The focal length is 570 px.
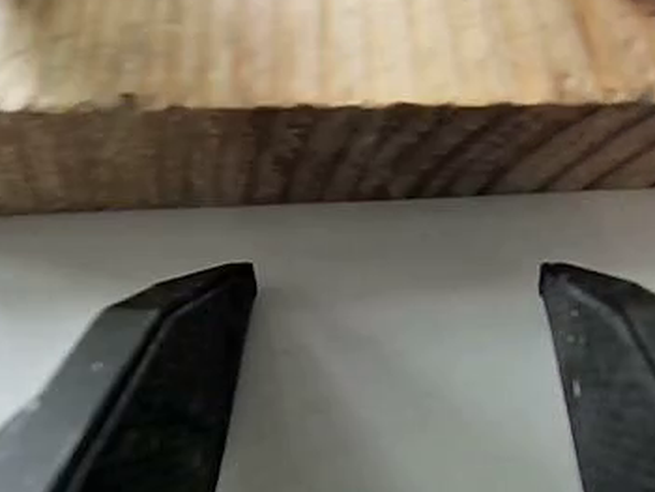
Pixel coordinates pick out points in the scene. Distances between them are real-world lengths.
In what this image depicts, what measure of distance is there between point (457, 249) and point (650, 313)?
40mm

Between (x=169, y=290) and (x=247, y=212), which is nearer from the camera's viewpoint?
(x=169, y=290)

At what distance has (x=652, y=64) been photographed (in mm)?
90

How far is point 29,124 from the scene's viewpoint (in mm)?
90

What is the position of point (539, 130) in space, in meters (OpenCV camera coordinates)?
(0.036, -0.020, 0.092)

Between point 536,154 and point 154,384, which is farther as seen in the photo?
point 536,154

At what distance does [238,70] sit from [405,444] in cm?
6.3

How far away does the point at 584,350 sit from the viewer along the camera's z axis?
77mm

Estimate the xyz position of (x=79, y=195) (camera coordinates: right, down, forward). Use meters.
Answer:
(-0.041, -0.009, 0.104)

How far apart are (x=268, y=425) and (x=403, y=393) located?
0.021m

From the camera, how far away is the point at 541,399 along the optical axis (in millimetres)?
88

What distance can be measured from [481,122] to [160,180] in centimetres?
5.5

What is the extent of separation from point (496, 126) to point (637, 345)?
0.143 feet

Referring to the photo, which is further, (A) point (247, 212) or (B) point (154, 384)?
(A) point (247, 212)

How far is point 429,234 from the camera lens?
0.335 ft

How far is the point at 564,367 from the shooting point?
85mm

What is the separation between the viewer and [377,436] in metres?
0.088

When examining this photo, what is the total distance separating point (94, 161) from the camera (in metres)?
0.097

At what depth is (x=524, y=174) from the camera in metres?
0.101

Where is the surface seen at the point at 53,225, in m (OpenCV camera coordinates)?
(-0.046, -0.004, 0.107)

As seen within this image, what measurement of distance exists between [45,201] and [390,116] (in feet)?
0.197
